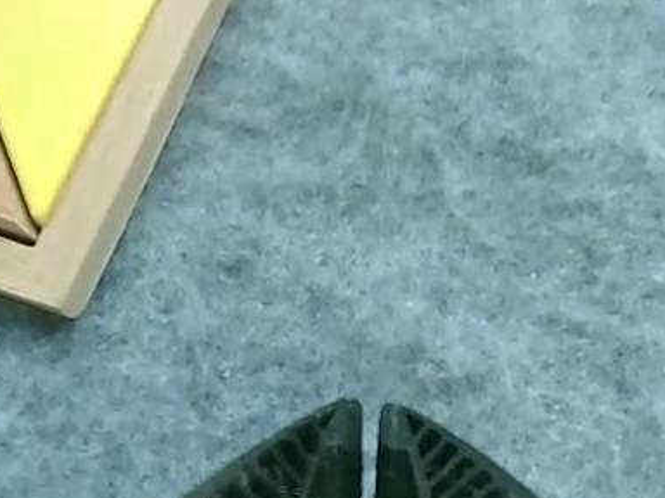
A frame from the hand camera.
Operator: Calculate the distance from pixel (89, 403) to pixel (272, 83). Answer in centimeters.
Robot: Around 7.3 cm, point to point.
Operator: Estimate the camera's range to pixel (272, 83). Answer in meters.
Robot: Close to 0.166 m.
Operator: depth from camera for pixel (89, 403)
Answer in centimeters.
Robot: It's 14.9 cm away.
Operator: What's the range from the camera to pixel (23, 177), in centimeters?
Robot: Close to 15.3 cm.
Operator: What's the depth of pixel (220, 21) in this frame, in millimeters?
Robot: It's roughly 171 mm from the lens.
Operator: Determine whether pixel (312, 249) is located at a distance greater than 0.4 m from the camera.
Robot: No
